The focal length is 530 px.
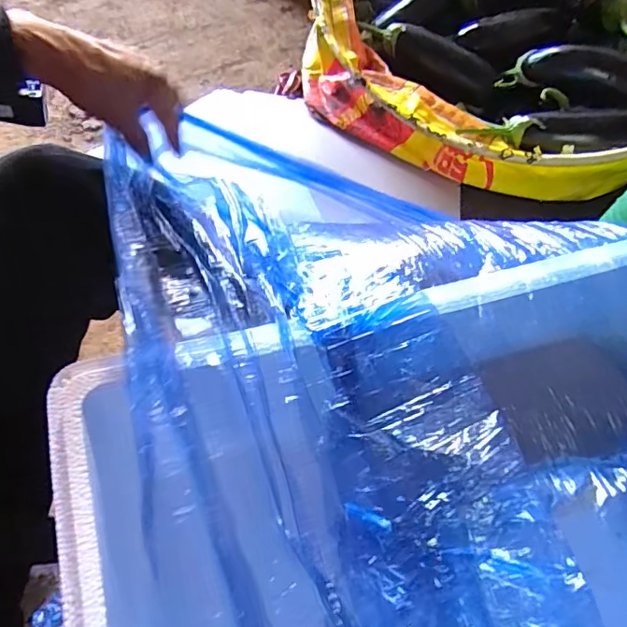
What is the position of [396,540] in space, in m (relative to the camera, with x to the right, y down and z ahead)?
(0.050, 0.135, 0.327)

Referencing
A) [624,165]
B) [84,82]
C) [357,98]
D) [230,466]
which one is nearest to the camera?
[230,466]

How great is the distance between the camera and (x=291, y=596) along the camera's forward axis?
30.9 centimetres

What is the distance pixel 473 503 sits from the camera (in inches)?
12.80

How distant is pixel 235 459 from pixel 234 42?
2.879 ft

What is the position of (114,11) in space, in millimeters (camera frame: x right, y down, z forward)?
(-405, -614, 1041)

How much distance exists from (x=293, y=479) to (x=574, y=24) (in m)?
0.87

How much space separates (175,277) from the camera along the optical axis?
1.285ft

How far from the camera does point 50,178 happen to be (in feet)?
1.29

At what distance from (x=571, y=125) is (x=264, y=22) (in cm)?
60.5

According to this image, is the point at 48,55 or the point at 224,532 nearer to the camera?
the point at 224,532

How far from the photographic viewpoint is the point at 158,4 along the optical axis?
1.01m

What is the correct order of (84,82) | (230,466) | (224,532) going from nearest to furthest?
(224,532) < (230,466) < (84,82)

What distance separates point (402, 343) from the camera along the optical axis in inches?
14.30

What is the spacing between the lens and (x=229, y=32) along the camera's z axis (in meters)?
0.98

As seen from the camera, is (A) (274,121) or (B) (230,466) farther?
(A) (274,121)

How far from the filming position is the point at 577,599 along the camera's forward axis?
0.982ft

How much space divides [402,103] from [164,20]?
55.9cm

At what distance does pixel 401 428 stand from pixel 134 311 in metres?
0.18

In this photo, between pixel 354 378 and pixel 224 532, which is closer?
pixel 224 532

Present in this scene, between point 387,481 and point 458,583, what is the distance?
6.7cm

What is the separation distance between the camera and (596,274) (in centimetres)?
39.9

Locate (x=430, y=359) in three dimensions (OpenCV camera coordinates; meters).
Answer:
(0.078, 0.030, 0.361)
